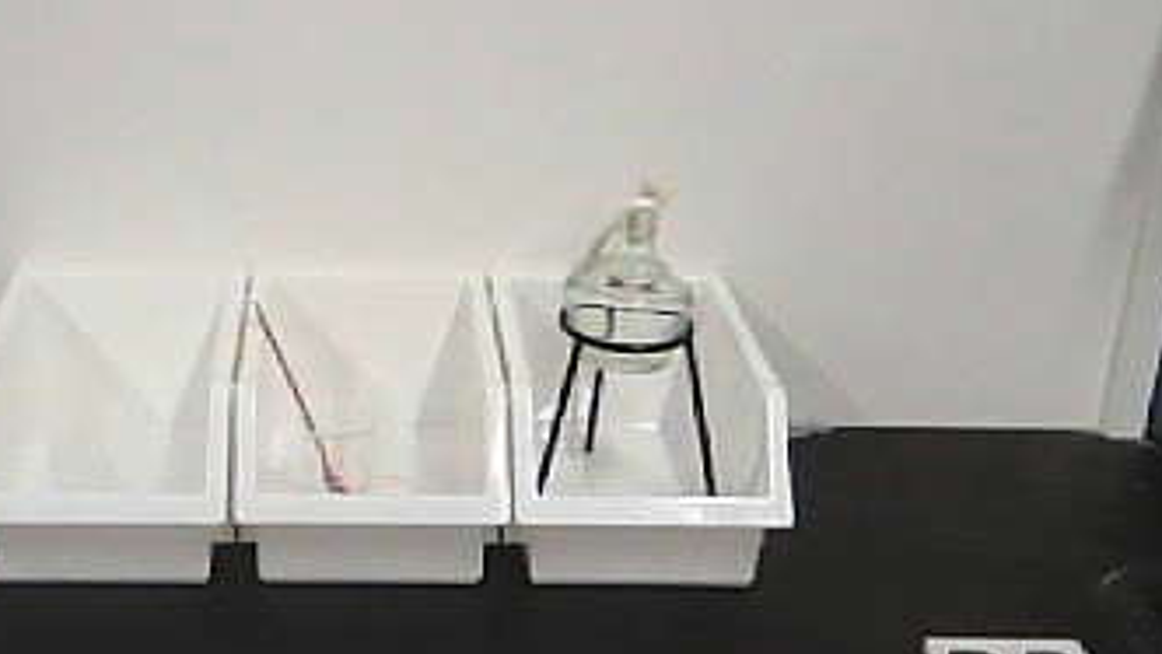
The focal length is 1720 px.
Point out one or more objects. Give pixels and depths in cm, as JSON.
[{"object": "glass flask", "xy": [631, 299], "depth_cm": 101.8}, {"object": "small clear beaker in bin", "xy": [313, 452], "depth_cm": 111.4}]
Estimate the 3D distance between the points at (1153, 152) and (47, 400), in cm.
73.6
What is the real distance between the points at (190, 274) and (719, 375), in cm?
34.8
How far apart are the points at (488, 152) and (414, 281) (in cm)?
9.8
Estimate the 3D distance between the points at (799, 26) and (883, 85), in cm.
6.9
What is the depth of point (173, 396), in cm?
116.7
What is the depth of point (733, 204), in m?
1.114
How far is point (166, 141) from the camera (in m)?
1.105
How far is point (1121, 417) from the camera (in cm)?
117.2
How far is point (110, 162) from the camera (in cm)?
110.8
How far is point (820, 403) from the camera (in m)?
1.173
